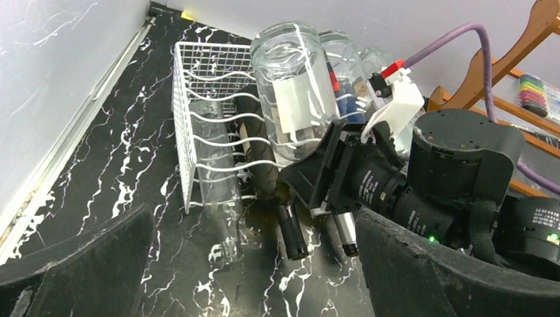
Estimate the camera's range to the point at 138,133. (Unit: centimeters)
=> 55.0
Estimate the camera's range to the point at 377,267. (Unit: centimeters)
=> 12.3
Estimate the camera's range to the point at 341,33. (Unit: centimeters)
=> 51.9
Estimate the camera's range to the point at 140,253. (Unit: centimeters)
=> 12.9
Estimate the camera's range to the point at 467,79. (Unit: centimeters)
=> 67.8
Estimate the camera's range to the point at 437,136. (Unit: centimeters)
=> 25.8
